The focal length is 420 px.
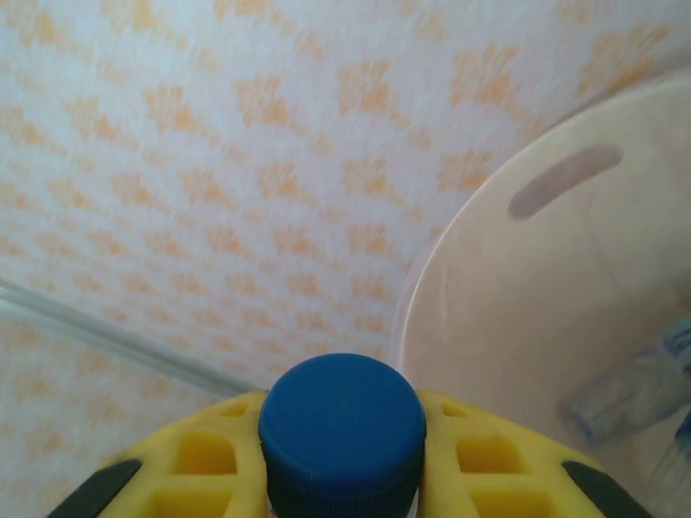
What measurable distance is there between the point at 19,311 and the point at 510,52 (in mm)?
859

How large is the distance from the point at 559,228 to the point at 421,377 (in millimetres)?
173

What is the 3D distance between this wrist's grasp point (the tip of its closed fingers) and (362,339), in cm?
59.6

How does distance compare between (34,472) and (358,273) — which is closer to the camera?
(358,273)

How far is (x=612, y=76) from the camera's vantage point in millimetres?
308

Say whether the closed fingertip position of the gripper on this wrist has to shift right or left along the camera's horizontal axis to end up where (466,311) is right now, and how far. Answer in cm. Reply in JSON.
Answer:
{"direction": "right", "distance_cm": 9.8}

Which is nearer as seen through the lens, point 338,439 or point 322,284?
point 338,439

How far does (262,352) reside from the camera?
2.562 feet

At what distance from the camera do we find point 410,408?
8.0 centimetres

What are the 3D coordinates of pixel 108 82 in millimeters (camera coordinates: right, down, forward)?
(-222, -159, 384)

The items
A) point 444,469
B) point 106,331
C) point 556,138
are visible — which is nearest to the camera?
point 444,469

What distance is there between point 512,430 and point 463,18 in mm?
301

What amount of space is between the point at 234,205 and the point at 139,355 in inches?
19.87

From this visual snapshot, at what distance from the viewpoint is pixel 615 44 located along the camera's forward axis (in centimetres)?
29.2

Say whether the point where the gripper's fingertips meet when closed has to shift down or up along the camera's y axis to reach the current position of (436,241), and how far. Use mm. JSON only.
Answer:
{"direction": "up", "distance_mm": 47}

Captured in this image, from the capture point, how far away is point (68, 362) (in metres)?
0.757

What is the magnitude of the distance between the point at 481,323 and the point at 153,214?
0.406 m

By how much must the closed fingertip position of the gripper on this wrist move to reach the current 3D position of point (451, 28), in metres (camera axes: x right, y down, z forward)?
(0.073, -0.198, 0.208)

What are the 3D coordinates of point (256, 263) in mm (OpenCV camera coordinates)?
(-126, 11, 568)

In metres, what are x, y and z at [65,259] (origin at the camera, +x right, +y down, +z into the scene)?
(-0.436, 0.006, 0.641)

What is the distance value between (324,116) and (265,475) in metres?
0.346

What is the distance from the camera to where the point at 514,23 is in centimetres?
29.1

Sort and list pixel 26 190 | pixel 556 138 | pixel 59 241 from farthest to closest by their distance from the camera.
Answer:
pixel 59 241, pixel 26 190, pixel 556 138

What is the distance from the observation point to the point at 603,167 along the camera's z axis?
30.8 centimetres

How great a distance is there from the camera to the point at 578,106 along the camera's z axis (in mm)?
330

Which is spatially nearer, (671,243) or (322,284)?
(671,243)

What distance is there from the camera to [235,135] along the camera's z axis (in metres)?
0.408
